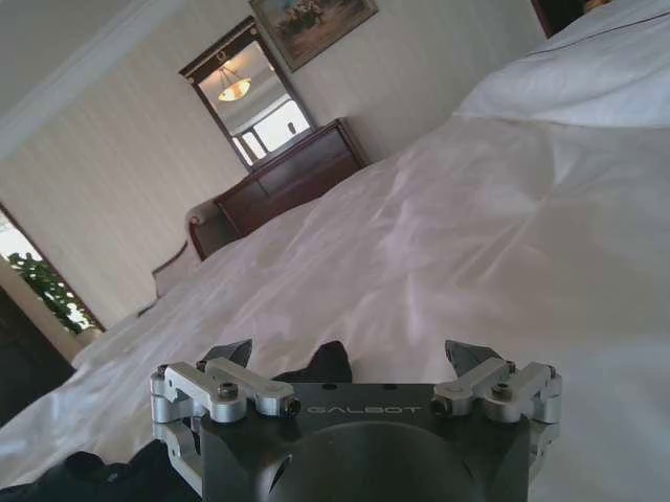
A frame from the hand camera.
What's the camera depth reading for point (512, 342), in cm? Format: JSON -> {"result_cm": 22}
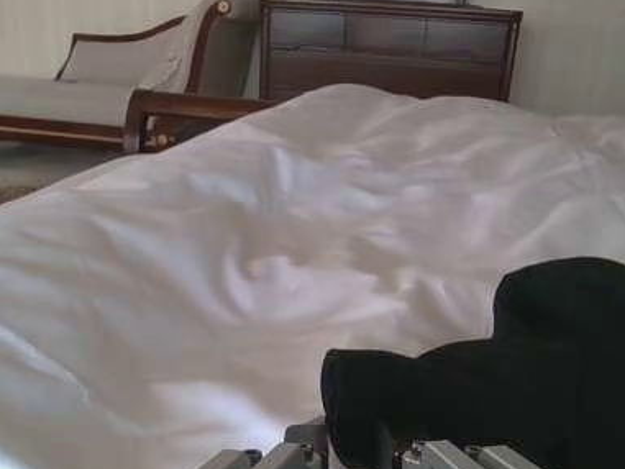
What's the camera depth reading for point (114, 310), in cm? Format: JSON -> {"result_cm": 32}
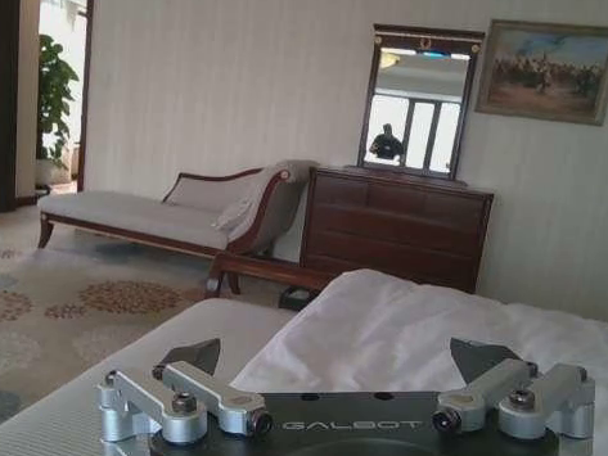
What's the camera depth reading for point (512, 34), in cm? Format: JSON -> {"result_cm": 326}
